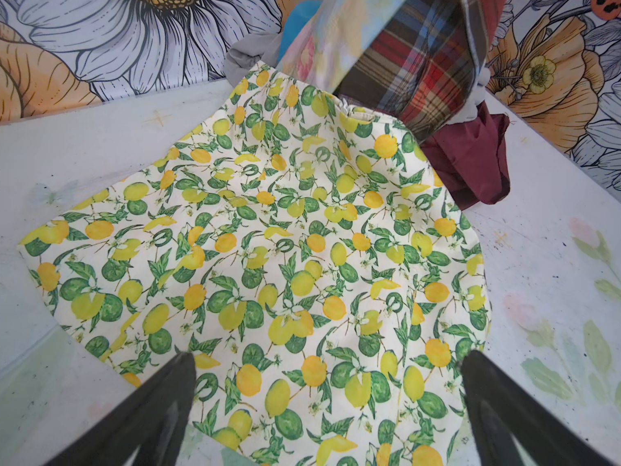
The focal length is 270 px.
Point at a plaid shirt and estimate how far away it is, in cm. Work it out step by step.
Location: (411, 77)
Edge pixels: (394, 16), (476, 77)
Span in the image = √((476 − 394)² + (77 − 16)²) = 102 px
Real span ≈ 9.4 cm
Depth = focal length × real span / span in the image = 270 × 9.4 / 102 = 24.9 cm
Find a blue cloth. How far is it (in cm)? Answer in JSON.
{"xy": [305, 9], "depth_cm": 40.1}
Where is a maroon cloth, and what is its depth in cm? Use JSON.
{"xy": [476, 177], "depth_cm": 31.9}
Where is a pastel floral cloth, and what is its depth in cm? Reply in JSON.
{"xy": [284, 252], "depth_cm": 28.0}
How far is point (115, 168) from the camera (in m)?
0.327
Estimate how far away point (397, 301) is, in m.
0.279
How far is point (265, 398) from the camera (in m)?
0.232
